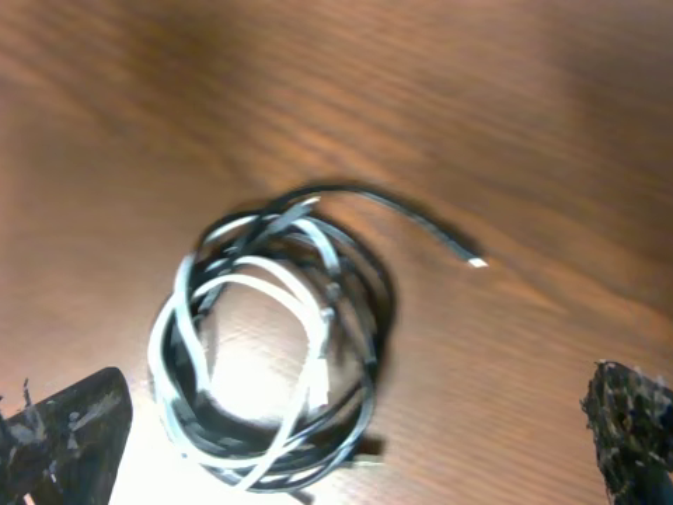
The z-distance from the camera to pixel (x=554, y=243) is 24.6 cm.
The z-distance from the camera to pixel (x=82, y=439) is 8.0 cm.
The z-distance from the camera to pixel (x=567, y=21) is 25.3 cm.
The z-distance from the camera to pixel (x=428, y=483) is 24.4 cm.
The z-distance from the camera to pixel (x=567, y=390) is 24.0 cm.
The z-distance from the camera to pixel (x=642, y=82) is 24.7 cm.
